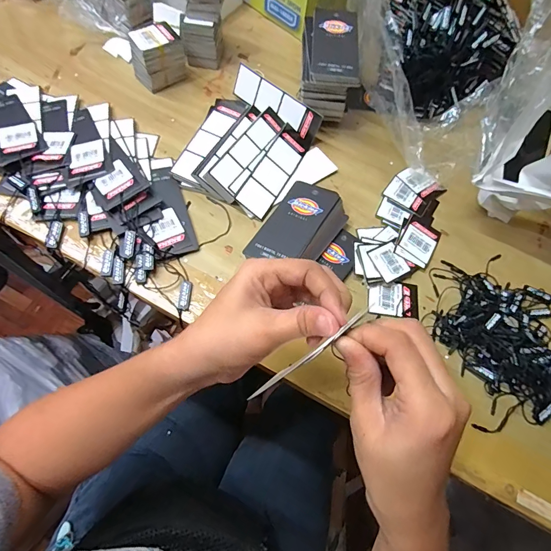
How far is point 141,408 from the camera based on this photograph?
23.9cm

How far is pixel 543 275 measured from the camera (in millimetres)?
375

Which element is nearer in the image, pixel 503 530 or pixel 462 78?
pixel 462 78

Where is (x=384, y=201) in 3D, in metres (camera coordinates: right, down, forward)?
(0.122, -0.083, 0.399)

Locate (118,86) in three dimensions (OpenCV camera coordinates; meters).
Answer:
(-0.195, -0.235, 0.445)

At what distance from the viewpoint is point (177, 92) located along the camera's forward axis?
44.9 cm

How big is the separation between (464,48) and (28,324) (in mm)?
1310

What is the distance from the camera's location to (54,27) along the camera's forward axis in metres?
0.478

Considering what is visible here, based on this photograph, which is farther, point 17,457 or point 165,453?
point 165,453

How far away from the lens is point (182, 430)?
506 mm

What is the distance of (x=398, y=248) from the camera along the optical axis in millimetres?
365

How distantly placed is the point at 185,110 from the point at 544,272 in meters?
0.444

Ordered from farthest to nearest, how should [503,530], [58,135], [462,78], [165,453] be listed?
1. [503,530]
2. [165,453]
3. [462,78]
4. [58,135]

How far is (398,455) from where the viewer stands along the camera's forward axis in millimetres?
172

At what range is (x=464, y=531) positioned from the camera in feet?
2.314

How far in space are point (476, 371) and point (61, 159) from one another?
45.6 centimetres

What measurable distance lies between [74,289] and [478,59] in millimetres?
915

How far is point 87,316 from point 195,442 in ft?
2.020

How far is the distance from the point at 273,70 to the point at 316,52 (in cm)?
11.7

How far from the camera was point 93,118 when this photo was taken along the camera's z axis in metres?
0.400

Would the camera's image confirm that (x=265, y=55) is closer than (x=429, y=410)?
No

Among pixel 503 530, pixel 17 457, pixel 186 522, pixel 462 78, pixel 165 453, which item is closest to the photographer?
pixel 17 457

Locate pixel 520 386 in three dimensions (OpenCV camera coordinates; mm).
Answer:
(220, 100, 321)
